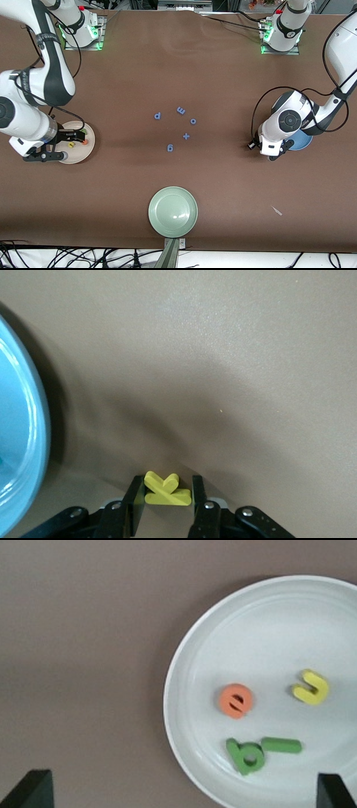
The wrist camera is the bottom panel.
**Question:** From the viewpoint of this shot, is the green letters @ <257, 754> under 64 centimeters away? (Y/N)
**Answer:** Y

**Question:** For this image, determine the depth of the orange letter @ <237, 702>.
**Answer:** roughly 35.0 centimeters

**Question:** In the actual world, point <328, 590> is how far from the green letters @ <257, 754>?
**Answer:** roughly 14.2 centimeters

